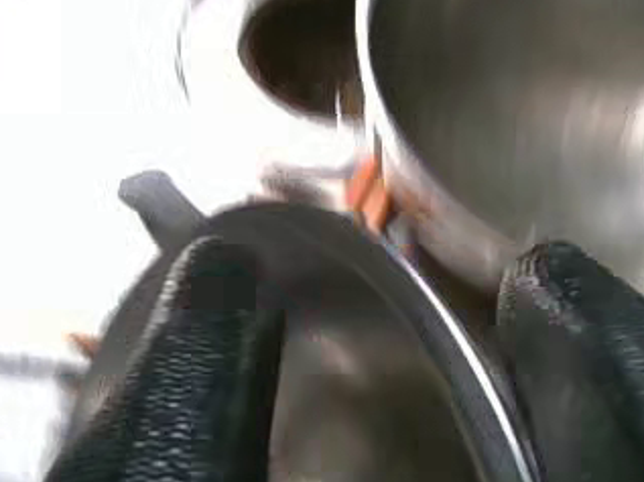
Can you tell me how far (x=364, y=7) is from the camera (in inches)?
8.69

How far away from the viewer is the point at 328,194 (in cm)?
26.8

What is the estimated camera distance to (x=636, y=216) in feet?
0.768

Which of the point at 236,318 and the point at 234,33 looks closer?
the point at 236,318

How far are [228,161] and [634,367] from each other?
21.3 cm

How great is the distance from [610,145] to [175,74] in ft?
0.476

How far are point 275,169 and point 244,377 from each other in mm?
205

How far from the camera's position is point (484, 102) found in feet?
0.807

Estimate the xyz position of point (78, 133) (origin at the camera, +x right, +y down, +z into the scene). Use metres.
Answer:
(-0.081, -0.036, 0.274)

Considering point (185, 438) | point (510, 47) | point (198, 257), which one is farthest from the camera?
point (510, 47)

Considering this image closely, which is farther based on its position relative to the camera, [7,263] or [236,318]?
[7,263]

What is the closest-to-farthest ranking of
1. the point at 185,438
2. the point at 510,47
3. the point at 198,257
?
the point at 185,438 → the point at 198,257 → the point at 510,47

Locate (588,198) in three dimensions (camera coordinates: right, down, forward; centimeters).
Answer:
(7.6, -1.2, 23.7)

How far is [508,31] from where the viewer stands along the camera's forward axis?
0.827ft

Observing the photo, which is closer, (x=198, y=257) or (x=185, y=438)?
(x=185, y=438)

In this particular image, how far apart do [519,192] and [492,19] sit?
0.186 ft

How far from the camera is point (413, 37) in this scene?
23.9cm

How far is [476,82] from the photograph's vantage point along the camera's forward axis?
9.71 inches

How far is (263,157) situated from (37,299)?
84 millimetres

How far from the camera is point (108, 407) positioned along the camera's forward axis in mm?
67

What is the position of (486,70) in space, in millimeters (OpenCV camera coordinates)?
(50, -52, 249)

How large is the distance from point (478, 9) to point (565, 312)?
0.187 metres

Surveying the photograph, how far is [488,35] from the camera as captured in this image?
25.1cm
